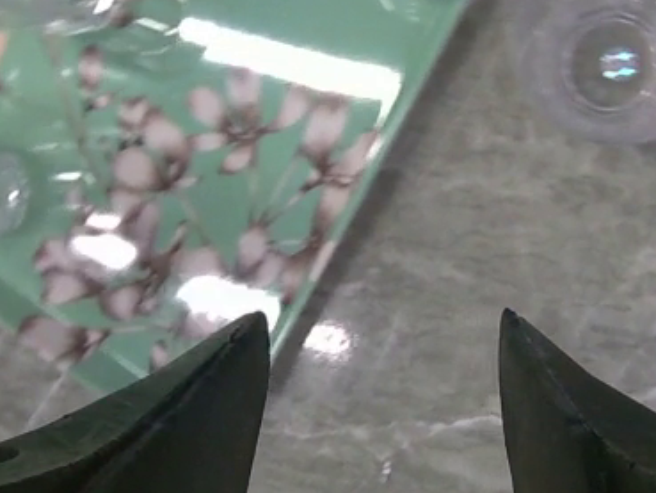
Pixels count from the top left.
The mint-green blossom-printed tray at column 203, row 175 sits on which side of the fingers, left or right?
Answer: Confirmed: left.
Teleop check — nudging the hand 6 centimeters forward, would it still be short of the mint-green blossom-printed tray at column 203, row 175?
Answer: yes
